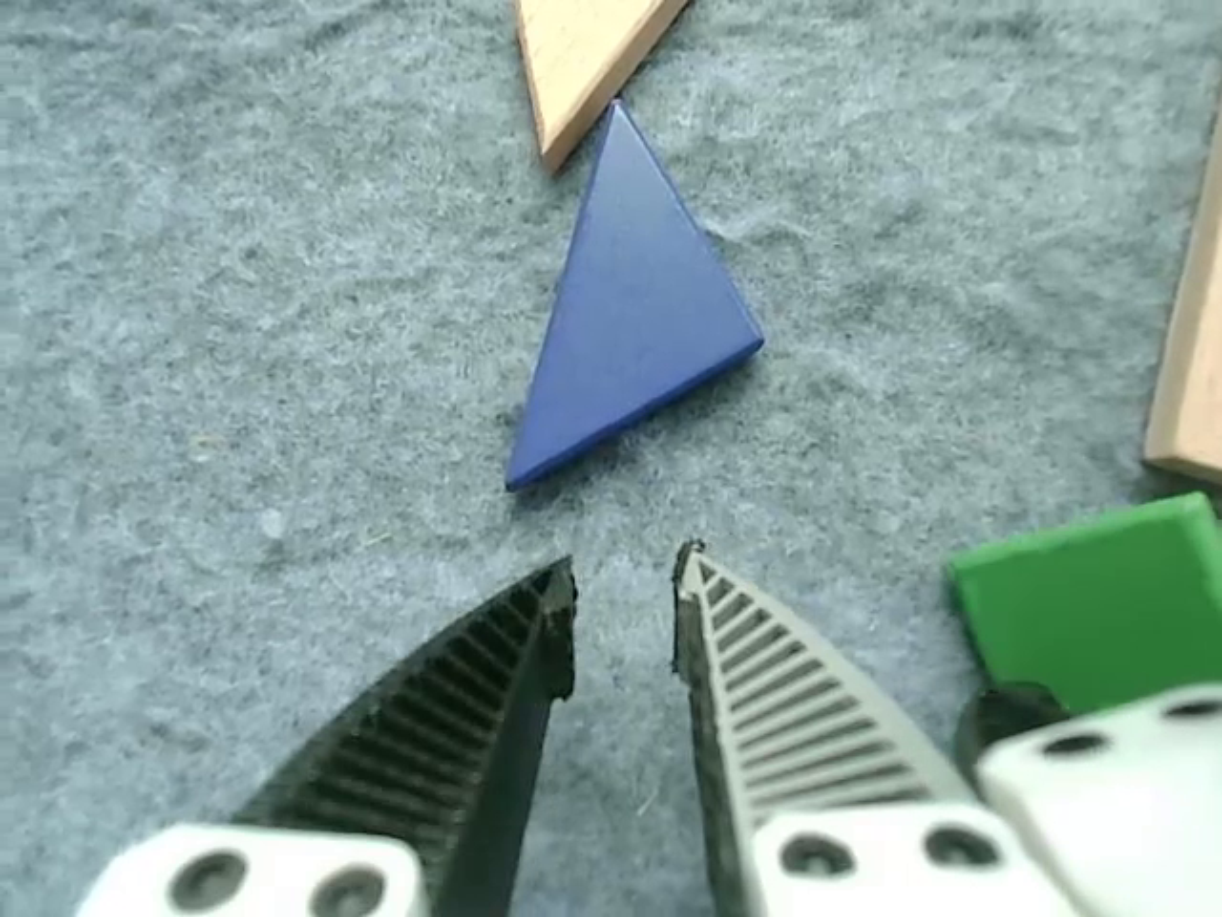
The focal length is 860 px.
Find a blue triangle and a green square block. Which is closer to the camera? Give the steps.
Blue triangle: at (652, 319), depth: about 13.6 cm
Green square block: at (1100, 610), depth: about 11.6 cm
Compare the depths: 11.6 < 13.6
Closer: green square block
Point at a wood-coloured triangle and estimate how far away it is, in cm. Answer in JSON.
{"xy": [583, 46], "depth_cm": 14.3}
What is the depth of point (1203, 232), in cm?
13.7
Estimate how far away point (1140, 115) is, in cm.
14.4
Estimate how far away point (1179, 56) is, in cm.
14.6
